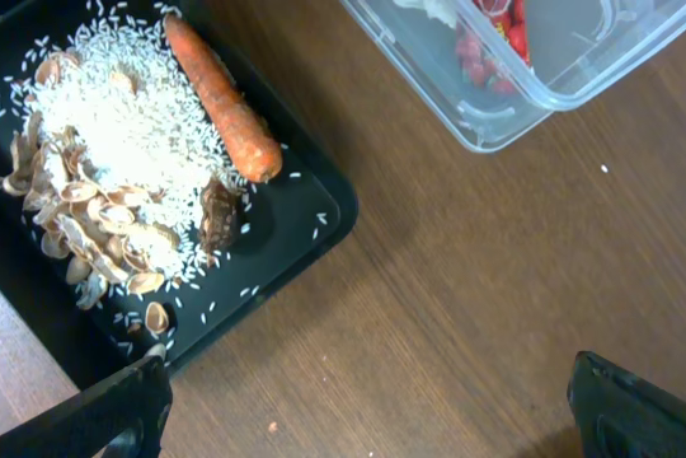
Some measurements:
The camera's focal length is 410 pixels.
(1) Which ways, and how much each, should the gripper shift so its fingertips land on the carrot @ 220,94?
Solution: 9.6 cm to the left, 3.5 cm up, 19.9 cm forward
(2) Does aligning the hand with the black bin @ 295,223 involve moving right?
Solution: no
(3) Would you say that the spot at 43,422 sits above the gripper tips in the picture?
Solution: no
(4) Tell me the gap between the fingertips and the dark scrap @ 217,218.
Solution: roughly 19.2 cm
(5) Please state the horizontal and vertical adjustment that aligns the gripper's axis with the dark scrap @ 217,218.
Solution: 9.6 cm to the left, 3.4 cm down
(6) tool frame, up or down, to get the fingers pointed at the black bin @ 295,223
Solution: down
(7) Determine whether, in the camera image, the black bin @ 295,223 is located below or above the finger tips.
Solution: above
